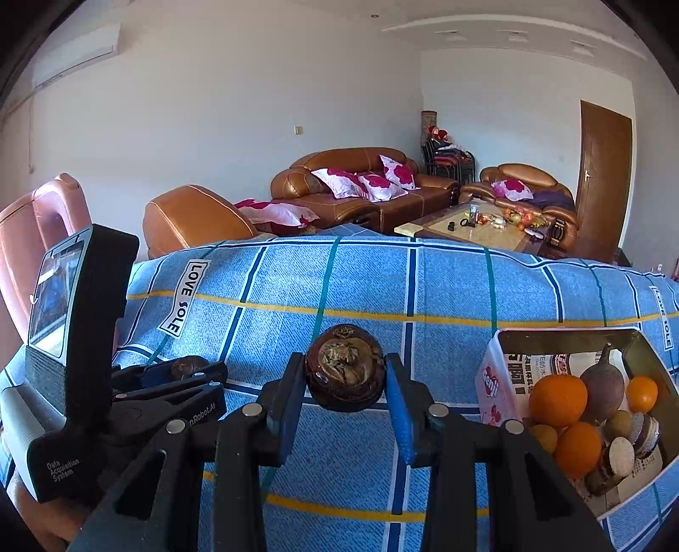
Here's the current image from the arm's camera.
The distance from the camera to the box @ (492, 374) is 0.146 m.
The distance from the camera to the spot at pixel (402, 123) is 3.172 m.
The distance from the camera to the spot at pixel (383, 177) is 2.418 m.
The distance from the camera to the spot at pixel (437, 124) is 3.409 m.
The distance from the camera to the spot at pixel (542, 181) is 2.423 m.
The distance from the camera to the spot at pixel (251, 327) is 0.225 m.
